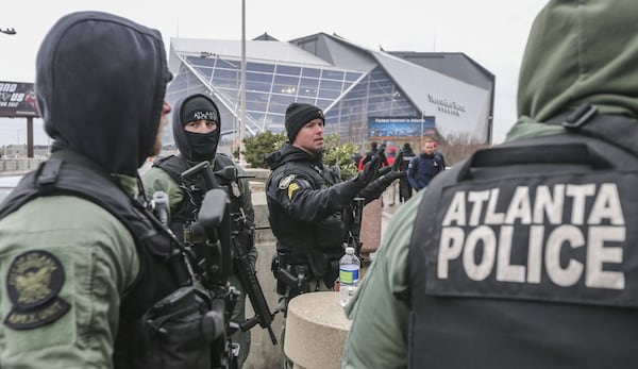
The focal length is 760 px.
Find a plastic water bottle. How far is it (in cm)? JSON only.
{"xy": [348, 275], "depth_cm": 242.8}
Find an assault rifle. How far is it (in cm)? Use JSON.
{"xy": [239, 249], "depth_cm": 251.7}
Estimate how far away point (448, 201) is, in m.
1.449
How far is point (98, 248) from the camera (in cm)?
148.8
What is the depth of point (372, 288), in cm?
151.8
